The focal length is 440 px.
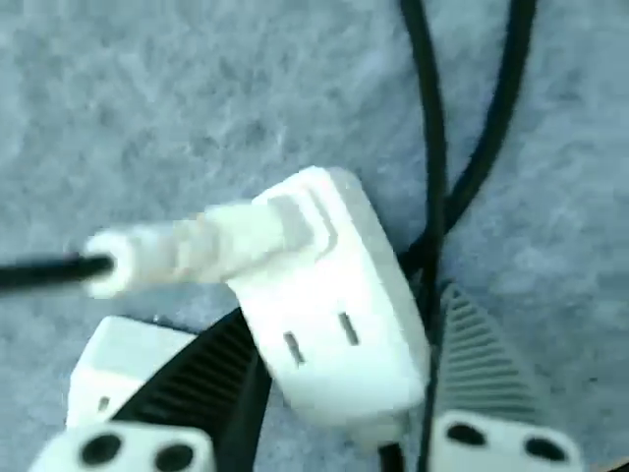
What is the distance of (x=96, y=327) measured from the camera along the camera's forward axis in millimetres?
118

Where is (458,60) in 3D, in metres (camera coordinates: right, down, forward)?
(0.026, -0.032, 0.082)

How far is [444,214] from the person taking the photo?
98 mm

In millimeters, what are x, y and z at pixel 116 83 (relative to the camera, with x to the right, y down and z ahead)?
(-37, -29, 84)

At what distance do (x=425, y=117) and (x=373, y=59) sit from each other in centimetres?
1.5

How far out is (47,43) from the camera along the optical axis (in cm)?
8.1

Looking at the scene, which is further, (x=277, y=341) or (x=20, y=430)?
(x=20, y=430)

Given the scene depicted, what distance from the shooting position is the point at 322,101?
8.6cm

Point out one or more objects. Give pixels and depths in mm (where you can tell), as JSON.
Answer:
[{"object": "white socket", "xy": [329, 295], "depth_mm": 88}, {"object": "black cord", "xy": [39, 273]}]

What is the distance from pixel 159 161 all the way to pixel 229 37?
0.029m

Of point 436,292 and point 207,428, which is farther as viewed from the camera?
point 436,292

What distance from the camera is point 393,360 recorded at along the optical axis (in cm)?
8.8

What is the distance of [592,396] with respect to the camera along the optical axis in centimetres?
13.2

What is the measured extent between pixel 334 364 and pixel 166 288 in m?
0.047

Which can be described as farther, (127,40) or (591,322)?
(591,322)

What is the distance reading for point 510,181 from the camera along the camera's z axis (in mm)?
95

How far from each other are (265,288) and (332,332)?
0.054ft

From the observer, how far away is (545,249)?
104 millimetres
